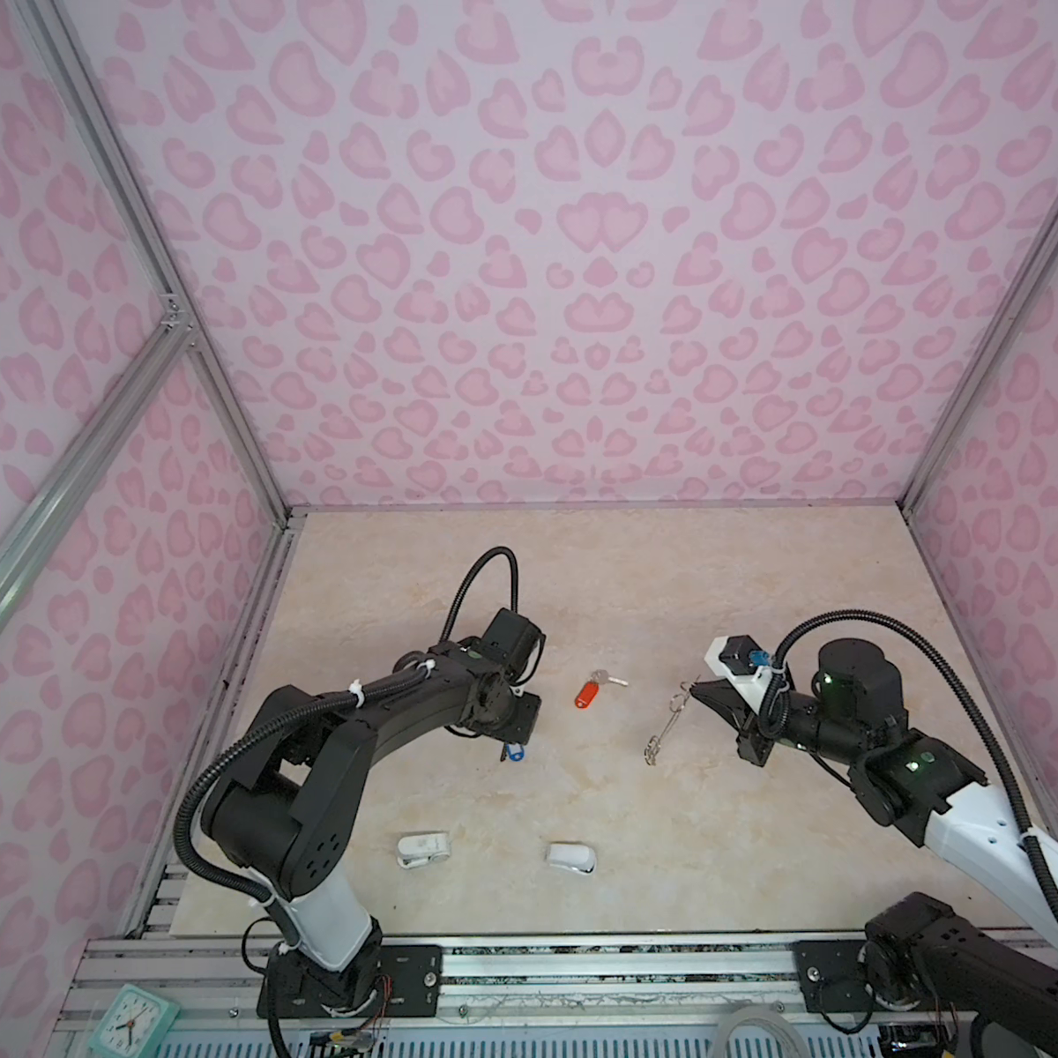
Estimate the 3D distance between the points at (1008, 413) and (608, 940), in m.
0.944
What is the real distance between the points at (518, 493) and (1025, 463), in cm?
81.4
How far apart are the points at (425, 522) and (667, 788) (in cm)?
63.4
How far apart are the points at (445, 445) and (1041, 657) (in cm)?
97.6
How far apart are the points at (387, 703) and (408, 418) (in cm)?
67.4
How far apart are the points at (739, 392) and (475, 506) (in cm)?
51.3
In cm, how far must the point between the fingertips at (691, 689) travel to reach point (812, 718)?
15.0
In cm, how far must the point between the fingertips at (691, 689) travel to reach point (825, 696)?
17.6
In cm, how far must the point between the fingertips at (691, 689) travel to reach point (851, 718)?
19.6
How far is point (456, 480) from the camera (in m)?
1.217
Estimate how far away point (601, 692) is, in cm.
98.5
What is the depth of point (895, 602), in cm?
109.2
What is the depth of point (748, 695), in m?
0.668
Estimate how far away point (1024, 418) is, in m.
0.961
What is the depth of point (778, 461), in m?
1.194
